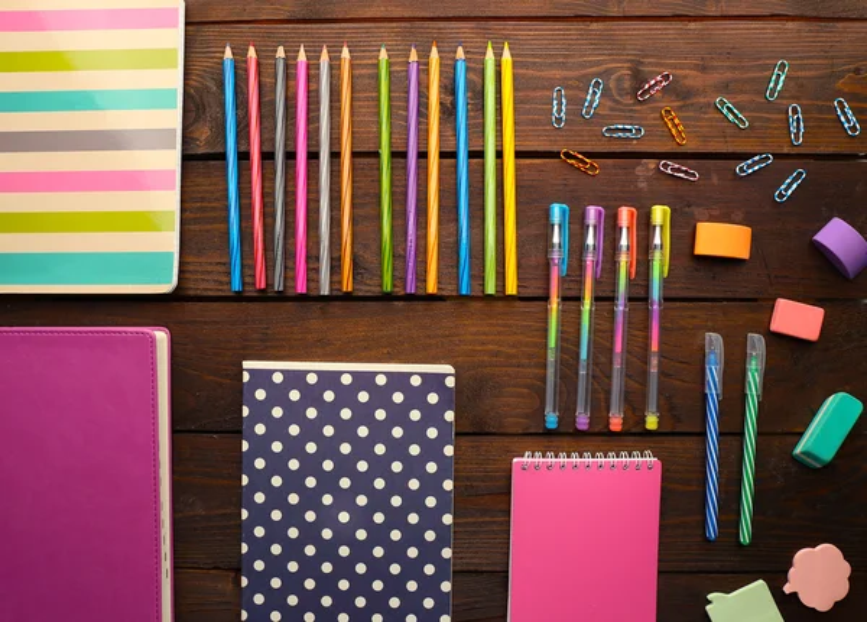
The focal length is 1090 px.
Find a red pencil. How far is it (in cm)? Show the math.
Position in the image: (256, 168)
Edges: (250, 44), (259, 287)
Apparent size = √((259 - 250)² + (287 - 44)²) = 243 px
Physical size ≈ 17.2 cm
Depth = focal length · physical size / apparent size = 1090 · 17.2 / 243 = 77.2 cm
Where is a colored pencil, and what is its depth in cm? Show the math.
Position in the image: (432, 169)
Edges: (432, 291), (435, 42)
Apparent size = √((435 - 432)² + (291 - 42)²) = 249 px
Physical size ≈ 17.6 cm
Depth = focal length · physical size / apparent size = 1090 · 17.6 / 249 = 77.0 cm
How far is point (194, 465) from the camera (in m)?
0.790
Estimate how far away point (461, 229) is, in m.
0.769
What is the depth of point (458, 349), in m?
0.783
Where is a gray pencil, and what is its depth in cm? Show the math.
Position in the image: (322, 174)
Edges: (322, 47), (325, 295)
Apparent size = √((325 - 322)² + (295 - 47)²) = 248 px
Physical size ≈ 17.6 cm
Depth = focal length · physical size / apparent size = 1090 · 17.6 / 248 = 77.4 cm
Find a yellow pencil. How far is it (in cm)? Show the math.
Position in the image: (509, 174)
Edges: (506, 44), (512, 295)
Apparent size = √((512 - 506)² + (295 - 44)²) = 251 px
Physical size ≈ 17.8 cm
Depth = focal length · physical size / apparent size = 1090 · 17.8 / 251 = 77.3 cm
